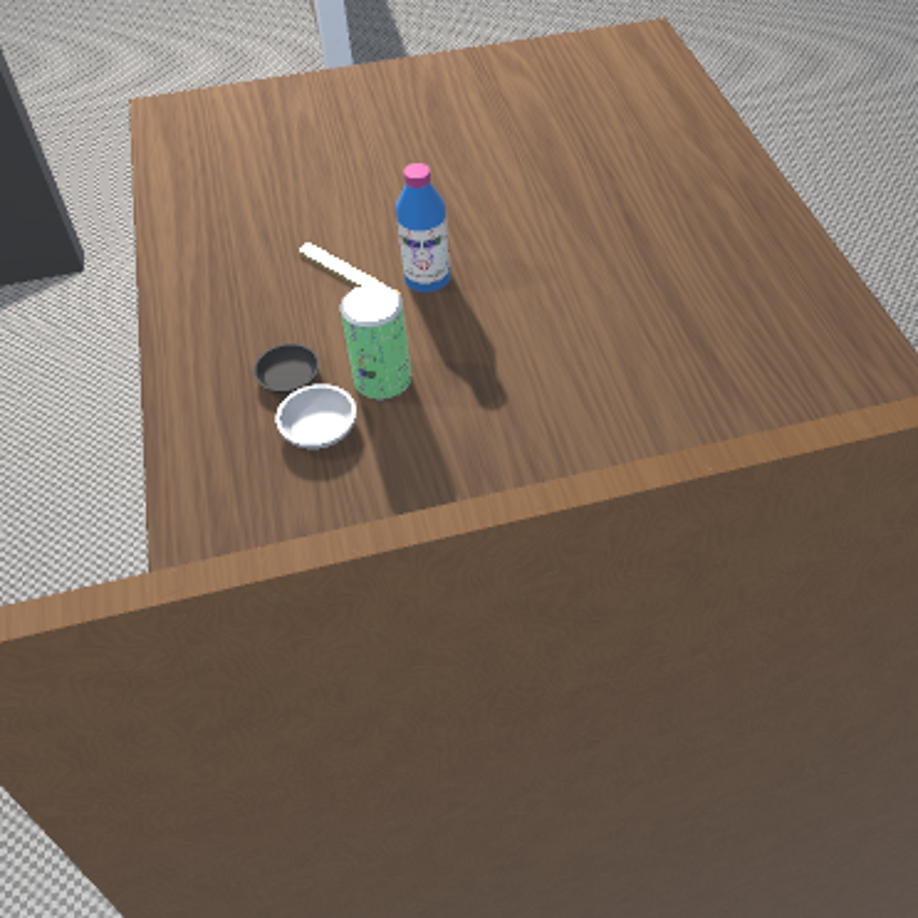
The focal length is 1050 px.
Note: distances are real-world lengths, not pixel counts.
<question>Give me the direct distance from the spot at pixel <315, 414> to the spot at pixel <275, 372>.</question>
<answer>0.086 m.</answer>
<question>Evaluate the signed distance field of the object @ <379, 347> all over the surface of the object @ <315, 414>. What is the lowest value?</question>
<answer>0.019 m.</answer>
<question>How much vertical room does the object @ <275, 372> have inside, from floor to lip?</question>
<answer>0.012 m.</answer>
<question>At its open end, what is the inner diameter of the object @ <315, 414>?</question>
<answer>0.078 m.</answer>
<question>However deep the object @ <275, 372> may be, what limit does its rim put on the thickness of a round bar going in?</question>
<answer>0.069 m.</answer>
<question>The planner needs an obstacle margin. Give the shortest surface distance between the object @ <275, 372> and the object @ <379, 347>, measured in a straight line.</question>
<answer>0.039 m.</answer>
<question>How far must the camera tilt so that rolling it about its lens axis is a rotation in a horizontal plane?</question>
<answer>39°.</answer>
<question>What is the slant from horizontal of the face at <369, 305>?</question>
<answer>0°.</answer>
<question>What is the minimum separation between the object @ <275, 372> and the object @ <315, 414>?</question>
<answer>0.010 m.</answer>
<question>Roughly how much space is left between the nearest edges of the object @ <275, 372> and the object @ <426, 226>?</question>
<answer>0.161 m.</answer>
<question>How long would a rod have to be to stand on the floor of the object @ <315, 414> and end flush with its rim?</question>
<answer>0.017 m.</answer>
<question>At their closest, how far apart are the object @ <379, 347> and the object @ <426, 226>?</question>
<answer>0.121 m.</answer>
